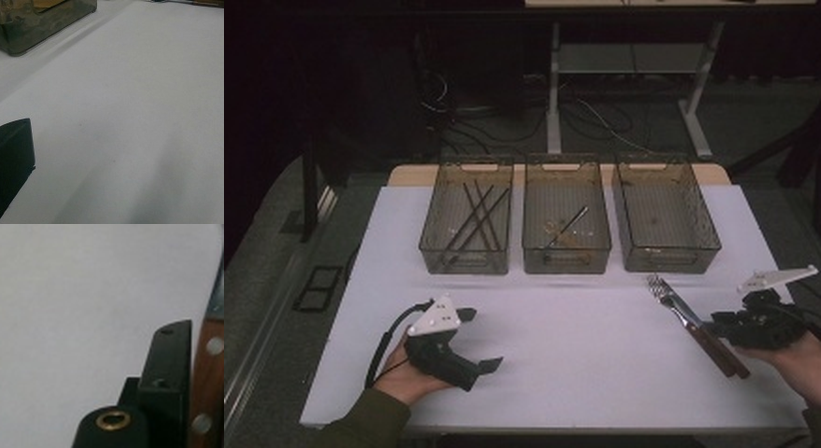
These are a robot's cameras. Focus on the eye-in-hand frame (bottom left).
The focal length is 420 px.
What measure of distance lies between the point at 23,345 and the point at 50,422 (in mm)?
33

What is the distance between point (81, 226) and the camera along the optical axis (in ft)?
0.597

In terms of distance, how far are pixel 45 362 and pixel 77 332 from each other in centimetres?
1.7

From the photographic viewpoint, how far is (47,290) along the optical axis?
0.177 m

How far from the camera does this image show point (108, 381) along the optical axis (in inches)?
6.21

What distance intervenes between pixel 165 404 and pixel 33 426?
0.098 meters

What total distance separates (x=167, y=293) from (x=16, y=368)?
6.5cm

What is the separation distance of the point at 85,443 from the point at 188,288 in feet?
0.344

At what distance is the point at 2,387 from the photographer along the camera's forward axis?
0.170 meters

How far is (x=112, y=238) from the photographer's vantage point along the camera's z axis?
17.6cm

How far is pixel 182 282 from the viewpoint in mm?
161

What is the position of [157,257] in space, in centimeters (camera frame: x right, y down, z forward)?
(1.9, -3.2, 16.7)

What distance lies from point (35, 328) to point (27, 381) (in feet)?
0.070

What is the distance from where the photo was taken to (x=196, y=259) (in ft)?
0.531

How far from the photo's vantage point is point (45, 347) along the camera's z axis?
0.557 feet

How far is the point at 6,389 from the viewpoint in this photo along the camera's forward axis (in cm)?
16.9

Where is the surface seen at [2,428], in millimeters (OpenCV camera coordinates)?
(-39, 34, 165)

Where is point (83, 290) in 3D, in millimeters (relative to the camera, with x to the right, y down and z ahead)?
(-11, -19, 172)
